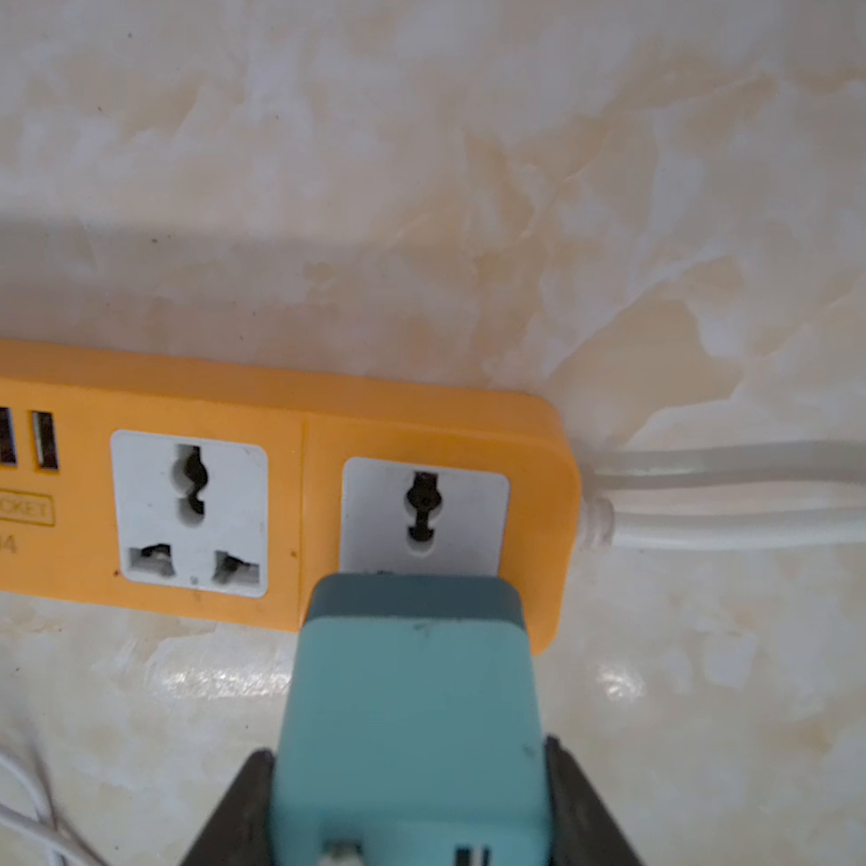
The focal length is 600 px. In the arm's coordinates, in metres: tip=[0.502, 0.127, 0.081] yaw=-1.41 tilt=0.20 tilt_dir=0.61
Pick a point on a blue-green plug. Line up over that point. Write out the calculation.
Blue-green plug: pixel (410, 680)
Going straight down, the gripper lands at: (411, 794)
Offset right in the image ≈ 0.000 m
Offset up in the image ≈ 0.017 m
Image right, in the arm's axes = (cos(yaw), sin(yaw)) = (cos(-1.41), sin(-1.41)) = (0.160, -0.987)
Image up, in the arm's axes = (-sin(yaw), cos(yaw)) = (0.987, 0.160)
Move = offset right · image right + offset up · image up = 0.000 · (0.160, -0.987) + 0.017 · (0.987, 0.160) = (0.017, 0.003) m
Goal = tip + move = (0.502, 0.127) + (0.017, 0.003) = (0.519, 0.130) m
Length of the move = √(0.017² + 0.003²) = 0.017 m
Lined up to begin with (within 0.02 m)? 0.017 < 0.02, so yes
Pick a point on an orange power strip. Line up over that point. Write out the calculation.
Orange power strip: pixel (72, 550)
Going straight down, the gripper lands at: (411, 794)
Offset right in the image ≈ -0.078 m
Offset up in the image ≈ 0.019 m
Image right, in the arm's axes = (cos(yaw), sin(yaw)) = (cos(-1.41), sin(-1.41)) = (0.160, -0.987)
Image up, in the arm's axes = (-sin(yaw), cos(yaw)) = (0.987, 0.160)
Move = offset right · image right + offset up · image up = -0.078 · (0.160, -0.987) + 0.019 · (0.987, 0.160) = (0.006, 0.080) m
Goal = tip + move = (0.502, 0.127) + (0.006, 0.080) = (0.508, 0.207) m
Length of the move = √(0.006² + 0.080²) = 0.080 m
Lined up to begin with (within 0.02 m)? 0.080 ≥ 0.02, so no
